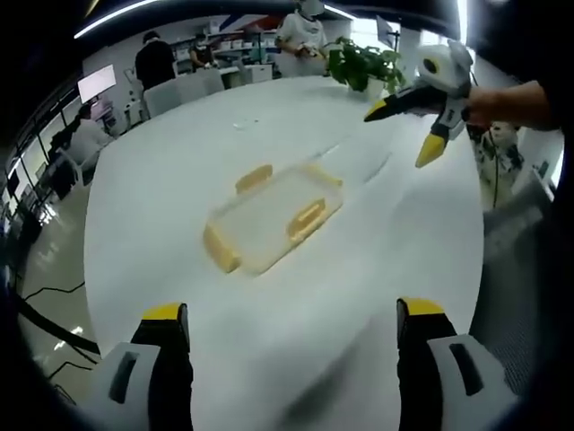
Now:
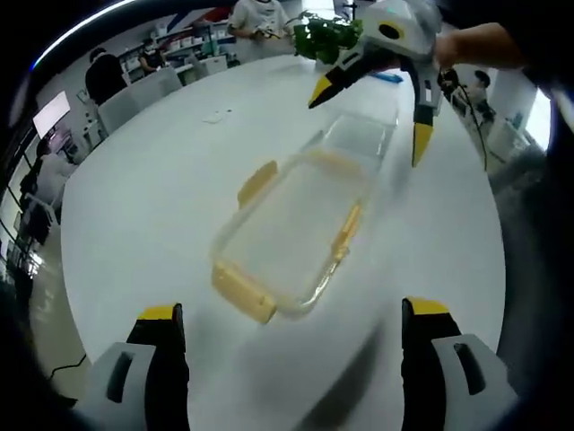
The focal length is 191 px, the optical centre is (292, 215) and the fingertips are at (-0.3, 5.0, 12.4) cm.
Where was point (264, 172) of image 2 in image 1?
[260, 172]
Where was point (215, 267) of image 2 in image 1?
[207, 227]
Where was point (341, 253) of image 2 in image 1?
[297, 237]
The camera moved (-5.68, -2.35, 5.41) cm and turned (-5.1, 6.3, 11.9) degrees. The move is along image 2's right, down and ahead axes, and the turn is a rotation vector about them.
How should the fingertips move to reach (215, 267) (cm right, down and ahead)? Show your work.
Match in image 1: (207, 227)
Lens distortion: small
Without the rotation = (207, 227) rotated by (5.1, -6.3, -11.9) degrees = (184, 231)
Disparity in y = 231 − 267 = -36 px
Pixels from centre = 231 − 215 = 16 px
Depth = (focal length × move down − pixels from centre × move ahead) ÷ disparity = (191 × (-2.35) − 16 × 5.41) ÷ (-36) = (-448.85 − 86.56) ÷ (-36) = -535.41 ÷ (-36) = 14.9 cm
Right of the camera ≈ -6.6 cm
Down from the camera ≈ 4.4 cm
Offset = (right, down, depth) − fingertips = (-6.6, 4.4, 14.9) − (-0.3, 5.0, 12.4) = (-6.3, -0.6, 2.5) cm
Between the fingers? no
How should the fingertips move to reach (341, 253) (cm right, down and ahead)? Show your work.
Match in image 1: (297, 237)
Lens distortion: small
Without the rotation = (297, 237) rotated by (5.1, -6.3, -11.9) degrees = (279, 221)
Disparity in x = 279 − 341 = -62 px
Pixels from centre = 279 − 292 = -13 px
Depth = (focal length × move right − pixels from centre × move ahead) ÷ disparity = (191 × (-5.68) − (-13) × 5.41) ÷ (-62) = (-1084.88 − (-70.33)) ÷ (-62) = -1014.55 ÷ (-62) = 16.4 cm
Right of the camera ≈ 4.3 cm
Down from the camera ≈ 3.4 cm
Offset = (right, down, depth) − fingertips = (4.3, 3.4, 16.4) − (-0.3, 5.0, 12.4) = (4.6, -1.6, 4.0) cm
Between the fingers? no
